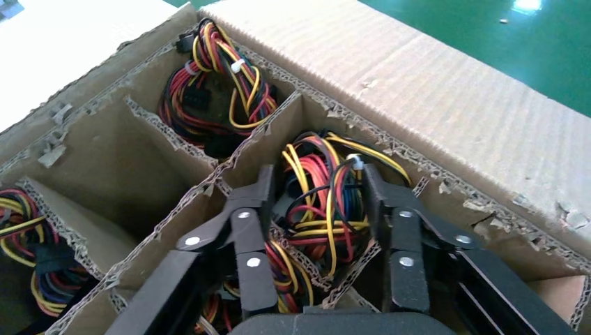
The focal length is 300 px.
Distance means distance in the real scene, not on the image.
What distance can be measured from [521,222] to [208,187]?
16.9 cm

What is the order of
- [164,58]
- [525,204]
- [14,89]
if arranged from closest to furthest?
1. [525,204]
2. [164,58]
3. [14,89]

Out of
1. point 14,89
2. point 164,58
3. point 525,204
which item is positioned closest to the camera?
point 525,204

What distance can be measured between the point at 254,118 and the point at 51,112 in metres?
0.122

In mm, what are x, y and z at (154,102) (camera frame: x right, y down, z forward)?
(-108, -52, 228)

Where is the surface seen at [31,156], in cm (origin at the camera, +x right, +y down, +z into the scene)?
(-16.1, -0.9, 18.2)

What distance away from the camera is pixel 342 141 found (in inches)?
7.48

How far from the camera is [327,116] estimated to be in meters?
0.194

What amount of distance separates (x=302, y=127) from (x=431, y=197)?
9.5 cm

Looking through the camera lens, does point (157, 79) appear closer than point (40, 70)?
Yes

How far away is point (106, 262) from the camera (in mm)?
167

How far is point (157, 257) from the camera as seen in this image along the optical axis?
0.165m

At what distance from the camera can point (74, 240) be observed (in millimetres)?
163

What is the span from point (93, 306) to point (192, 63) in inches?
6.38

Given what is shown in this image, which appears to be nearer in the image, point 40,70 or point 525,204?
point 525,204

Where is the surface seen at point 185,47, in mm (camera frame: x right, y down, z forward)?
(-80, -87, 215)

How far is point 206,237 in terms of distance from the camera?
0.106m

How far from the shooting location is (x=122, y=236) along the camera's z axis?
9.64 inches

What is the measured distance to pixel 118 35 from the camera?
578 millimetres

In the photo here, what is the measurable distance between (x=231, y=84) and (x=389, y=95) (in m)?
0.120

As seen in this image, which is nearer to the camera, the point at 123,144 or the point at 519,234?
the point at 519,234

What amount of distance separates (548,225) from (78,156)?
11.12 inches

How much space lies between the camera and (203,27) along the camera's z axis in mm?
187
